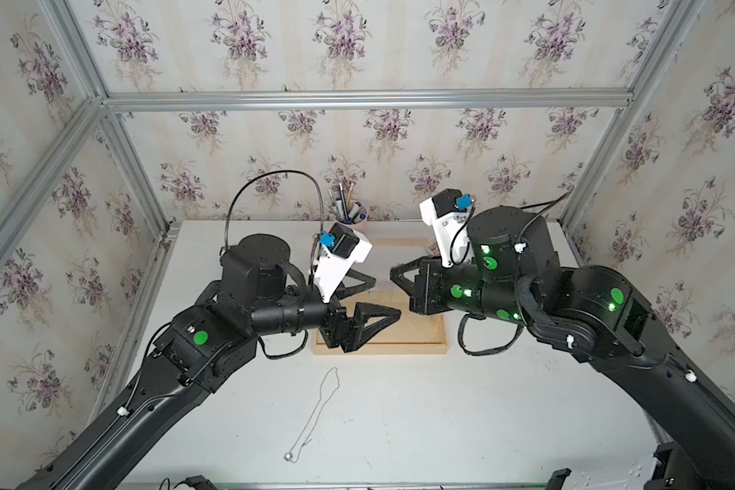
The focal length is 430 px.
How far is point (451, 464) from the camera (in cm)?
82.3
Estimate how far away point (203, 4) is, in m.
0.83
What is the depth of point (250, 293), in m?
0.46
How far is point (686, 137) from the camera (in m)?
0.85
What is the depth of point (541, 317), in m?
0.40
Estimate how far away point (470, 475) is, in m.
0.81
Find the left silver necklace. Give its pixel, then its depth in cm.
(329, 383), 92.3 cm
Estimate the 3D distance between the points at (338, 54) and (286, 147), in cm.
26.5
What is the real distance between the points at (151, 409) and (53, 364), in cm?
56.3
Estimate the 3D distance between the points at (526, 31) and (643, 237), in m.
0.53
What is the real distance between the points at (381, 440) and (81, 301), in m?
0.70
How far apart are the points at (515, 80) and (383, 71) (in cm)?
30.4
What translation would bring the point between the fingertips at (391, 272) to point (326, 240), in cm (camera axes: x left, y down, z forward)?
8.5, -4.0, -9.4
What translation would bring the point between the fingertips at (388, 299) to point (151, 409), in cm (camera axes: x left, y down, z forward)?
24.4, 9.2, -17.8
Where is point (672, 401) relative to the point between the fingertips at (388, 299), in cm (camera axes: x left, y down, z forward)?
-23.9, 7.5, -20.5
